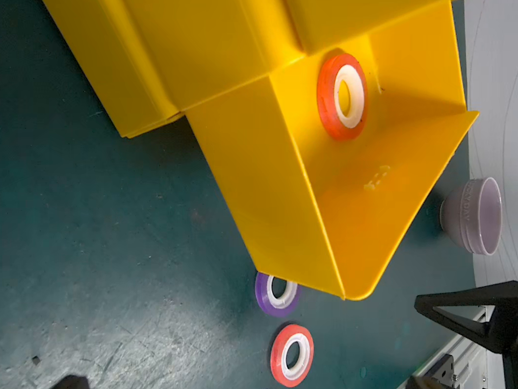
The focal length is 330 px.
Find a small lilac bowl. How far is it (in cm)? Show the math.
Location: (470, 210)
Endpoints: (471, 180), (471, 252)
Size in pixels = 252 - 180 = 72 px
Real size: about 10.4 cm
Distance from the camera = focal length * real size / size in pixels = 330 * 10.4 / 72 = 47.7 cm
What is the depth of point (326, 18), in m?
0.086
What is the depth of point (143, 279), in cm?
21.8
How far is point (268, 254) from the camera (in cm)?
16.8
